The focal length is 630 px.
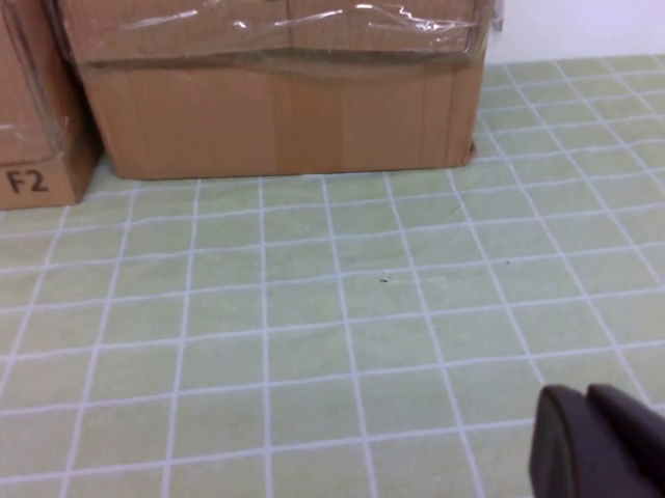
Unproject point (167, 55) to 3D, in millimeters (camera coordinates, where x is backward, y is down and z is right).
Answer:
(-418, -137, -107)

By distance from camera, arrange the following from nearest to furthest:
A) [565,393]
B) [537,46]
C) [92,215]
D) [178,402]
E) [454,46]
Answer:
1. [565,393]
2. [178,402]
3. [454,46]
4. [92,215]
5. [537,46]

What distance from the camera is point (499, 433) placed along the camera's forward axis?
12.28 inches

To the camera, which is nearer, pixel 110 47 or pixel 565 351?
pixel 565 351

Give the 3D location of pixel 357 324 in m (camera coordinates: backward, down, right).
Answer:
(-0.369, 0.036, 0.016)

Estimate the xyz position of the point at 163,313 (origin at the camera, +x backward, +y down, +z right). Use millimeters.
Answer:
(-383, 30, -101)

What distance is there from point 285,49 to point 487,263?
0.19m

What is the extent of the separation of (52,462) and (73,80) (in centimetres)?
27.8

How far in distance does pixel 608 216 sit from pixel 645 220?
0.079 ft

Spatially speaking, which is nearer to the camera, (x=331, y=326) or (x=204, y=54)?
(x=331, y=326)

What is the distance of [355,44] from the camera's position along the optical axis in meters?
0.41

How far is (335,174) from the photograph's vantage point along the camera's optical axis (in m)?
0.49

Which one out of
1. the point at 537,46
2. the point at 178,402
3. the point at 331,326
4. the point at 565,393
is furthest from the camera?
the point at 537,46

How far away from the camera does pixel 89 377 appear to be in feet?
1.14

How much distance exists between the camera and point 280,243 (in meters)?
0.43

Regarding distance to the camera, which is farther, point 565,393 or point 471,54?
point 471,54

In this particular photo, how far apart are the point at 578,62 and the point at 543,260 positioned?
1.037 ft

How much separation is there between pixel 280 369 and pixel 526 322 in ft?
0.47

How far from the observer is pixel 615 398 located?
0.11 m

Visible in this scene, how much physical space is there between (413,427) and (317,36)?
25.1 centimetres

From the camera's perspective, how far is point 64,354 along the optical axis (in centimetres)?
36.1

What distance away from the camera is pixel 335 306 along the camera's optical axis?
381 millimetres

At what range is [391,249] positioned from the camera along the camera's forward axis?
16.55 inches
